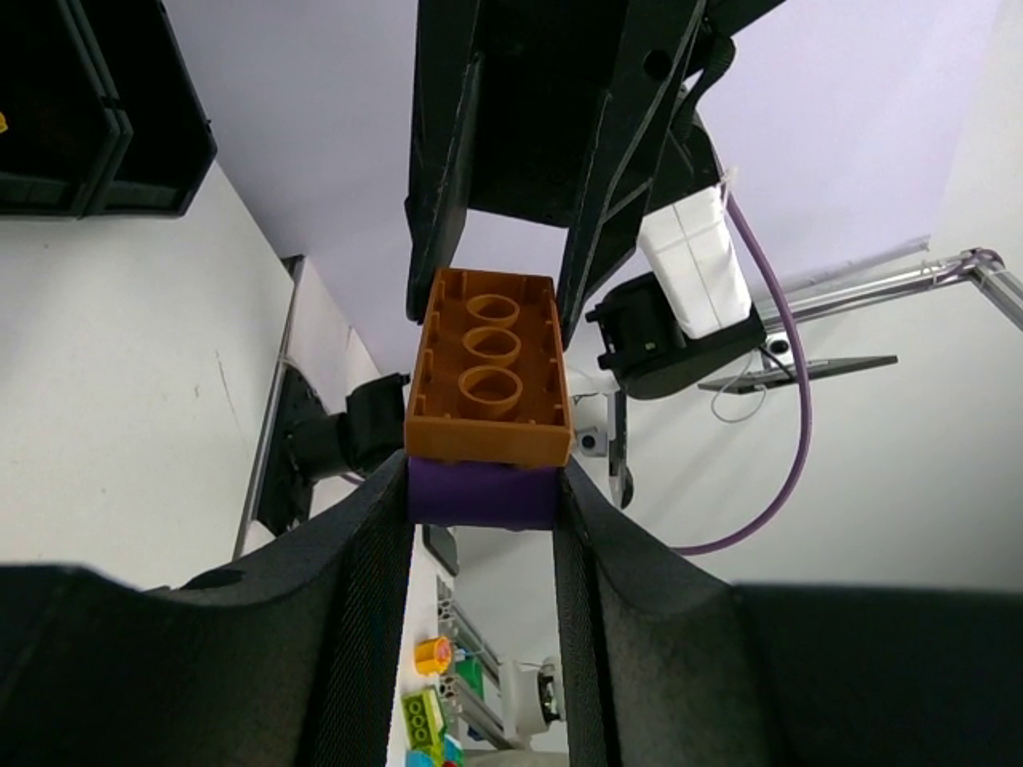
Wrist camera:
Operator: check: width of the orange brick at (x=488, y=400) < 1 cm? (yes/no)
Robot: no
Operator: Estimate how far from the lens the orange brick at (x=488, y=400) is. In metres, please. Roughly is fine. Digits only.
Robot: 0.14
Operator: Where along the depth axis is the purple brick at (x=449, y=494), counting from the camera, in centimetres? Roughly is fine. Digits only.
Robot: 13
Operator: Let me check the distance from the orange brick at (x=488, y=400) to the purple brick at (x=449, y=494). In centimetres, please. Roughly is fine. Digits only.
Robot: 2
